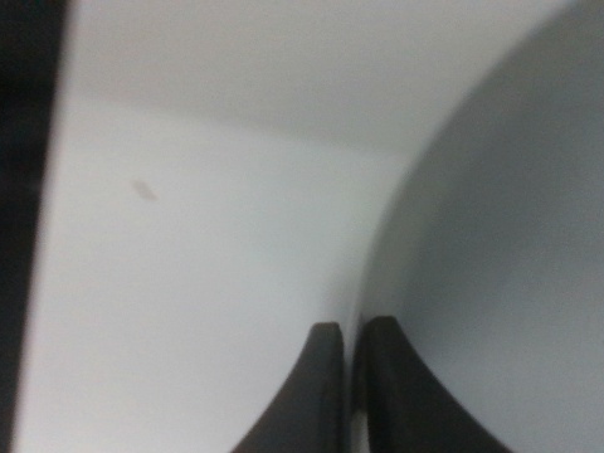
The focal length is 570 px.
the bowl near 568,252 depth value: 12.4 cm
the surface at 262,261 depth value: 12.4 cm
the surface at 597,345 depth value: 12.9 cm
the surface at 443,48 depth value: 11.3 cm
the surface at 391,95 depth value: 11.4 cm
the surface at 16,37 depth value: 11.6 cm
